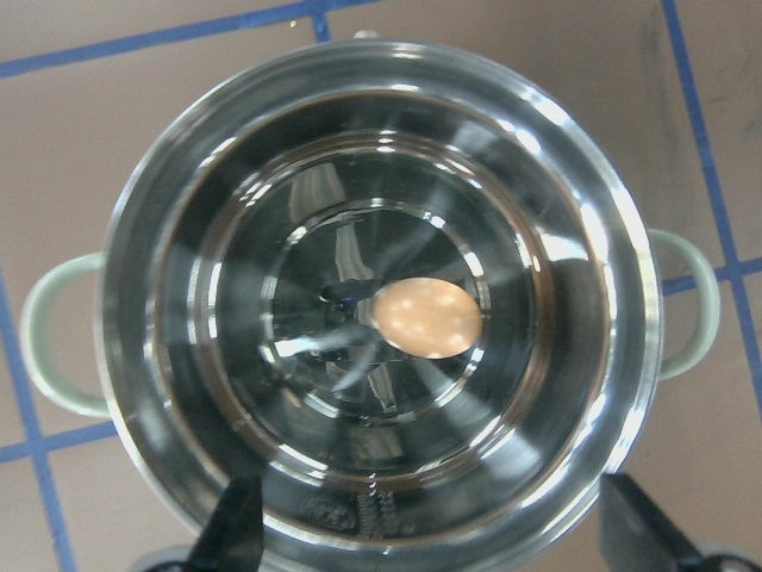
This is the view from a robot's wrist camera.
Q: Which vertical direction in the image is the pot at (x=345, y=169) from the egg at (x=426, y=316)? Pick up or down.
a) up b) down
A: a
Q: Is the egg at (x=426, y=316) wider than 10cm across?
a) Yes b) No
A: b
